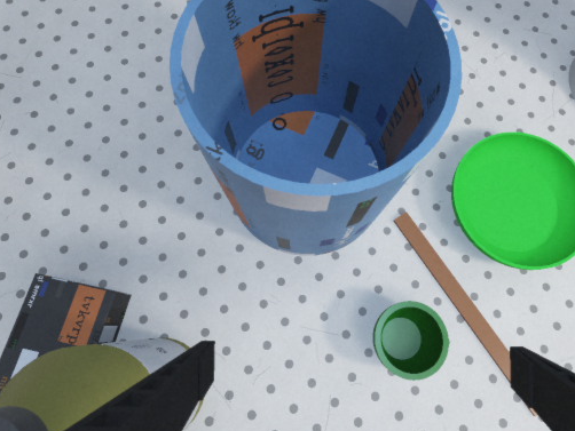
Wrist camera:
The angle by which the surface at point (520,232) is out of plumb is 90°.
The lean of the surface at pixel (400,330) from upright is 90°.
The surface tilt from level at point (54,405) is 64°.
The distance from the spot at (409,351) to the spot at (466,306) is 5.1 centimetres.
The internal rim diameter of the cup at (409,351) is 3.9 centimetres.
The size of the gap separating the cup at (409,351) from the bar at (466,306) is 2.6 centimetres.
